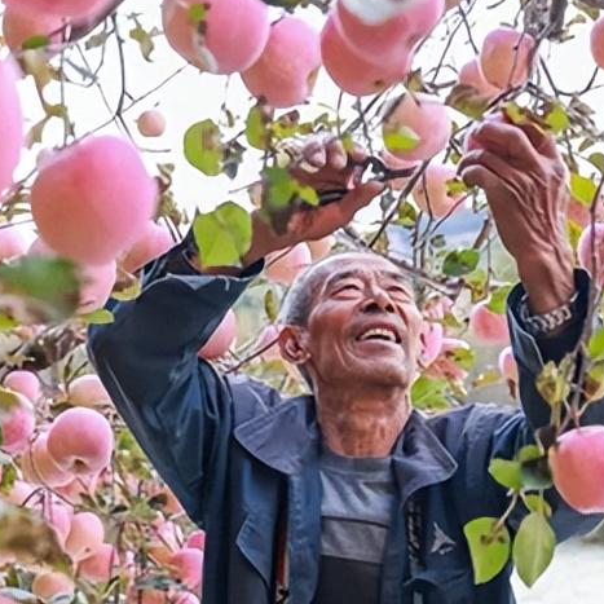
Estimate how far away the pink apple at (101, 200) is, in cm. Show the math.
Opposite edges: (92, 135), (92, 265)
True size ≈ 5.3 cm
Size in pixels = 265 - 135 = 130 px
Focal length ≈ 1200 px
Depth = focal length × true size / size in pixels = 1200 × 5.3 / 130 = 48.9 cm
